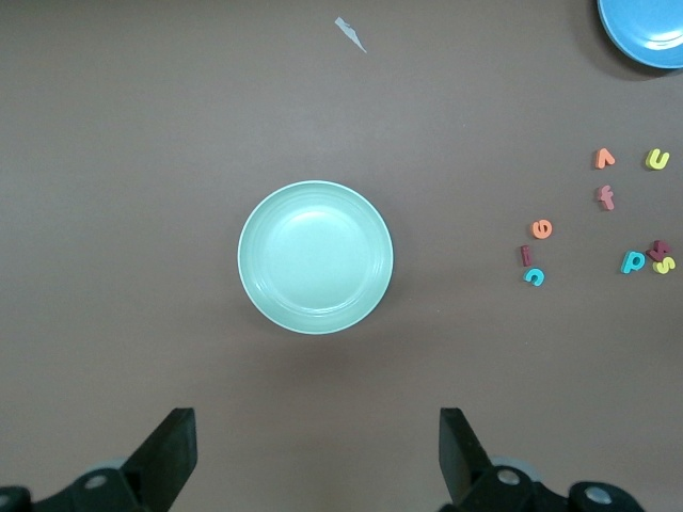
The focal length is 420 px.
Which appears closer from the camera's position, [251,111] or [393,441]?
[251,111]

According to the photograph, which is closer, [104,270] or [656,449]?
[104,270]

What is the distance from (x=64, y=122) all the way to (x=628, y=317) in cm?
79.9

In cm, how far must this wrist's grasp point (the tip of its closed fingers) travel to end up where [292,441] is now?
47.1

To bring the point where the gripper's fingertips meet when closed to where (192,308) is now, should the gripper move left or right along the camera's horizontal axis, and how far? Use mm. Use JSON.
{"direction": "left", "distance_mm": 195}

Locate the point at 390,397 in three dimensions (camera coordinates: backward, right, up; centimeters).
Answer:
(-58.3, 6.4, -19.3)

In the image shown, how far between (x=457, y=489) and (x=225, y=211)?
0.477 metres

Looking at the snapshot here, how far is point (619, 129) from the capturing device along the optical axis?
1.778ft

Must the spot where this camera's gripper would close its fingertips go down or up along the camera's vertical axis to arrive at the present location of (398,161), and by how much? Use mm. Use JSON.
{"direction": "up", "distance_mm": 192}

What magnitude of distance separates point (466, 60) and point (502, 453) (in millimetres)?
549

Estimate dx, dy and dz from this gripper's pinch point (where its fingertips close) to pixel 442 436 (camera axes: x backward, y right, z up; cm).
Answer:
(1.9, 4.5, 0.0)

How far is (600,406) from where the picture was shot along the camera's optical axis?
0.594 meters

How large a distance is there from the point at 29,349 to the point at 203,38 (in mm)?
475

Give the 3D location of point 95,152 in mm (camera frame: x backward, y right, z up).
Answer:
(-527, -321, 140)

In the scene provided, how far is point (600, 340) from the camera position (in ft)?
1.904

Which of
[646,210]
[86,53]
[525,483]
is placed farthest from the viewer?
[646,210]

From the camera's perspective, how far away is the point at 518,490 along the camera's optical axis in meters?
0.099

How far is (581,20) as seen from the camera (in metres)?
0.522

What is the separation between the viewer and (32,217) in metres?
0.536

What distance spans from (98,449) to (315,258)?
0.413 m

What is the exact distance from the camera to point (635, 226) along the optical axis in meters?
0.560

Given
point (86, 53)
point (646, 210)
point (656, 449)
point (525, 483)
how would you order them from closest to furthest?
1. point (525, 483)
2. point (86, 53)
3. point (646, 210)
4. point (656, 449)

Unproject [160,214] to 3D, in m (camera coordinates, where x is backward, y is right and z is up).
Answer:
(-0.540, -0.242, 0.060)

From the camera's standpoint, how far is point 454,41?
0.521 m

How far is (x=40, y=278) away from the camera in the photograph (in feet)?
1.794

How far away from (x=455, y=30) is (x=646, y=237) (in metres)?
0.380

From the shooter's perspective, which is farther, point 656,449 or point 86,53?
point 656,449
